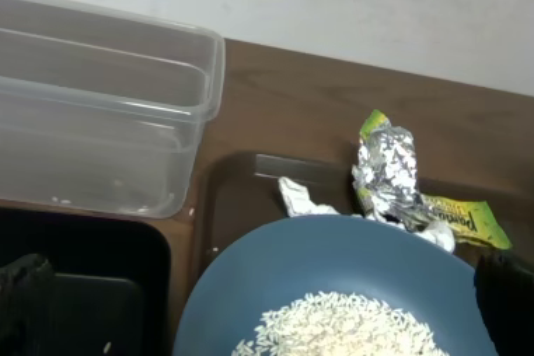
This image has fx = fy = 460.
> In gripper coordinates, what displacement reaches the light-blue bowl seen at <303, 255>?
Right 2.5 cm / down 13.1 cm / forward 14.6 cm
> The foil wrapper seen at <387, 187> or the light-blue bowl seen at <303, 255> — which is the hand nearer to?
The light-blue bowl
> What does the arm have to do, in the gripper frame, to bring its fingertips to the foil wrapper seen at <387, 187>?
Right 9.7 cm / down 13.7 cm / forward 22.8 cm
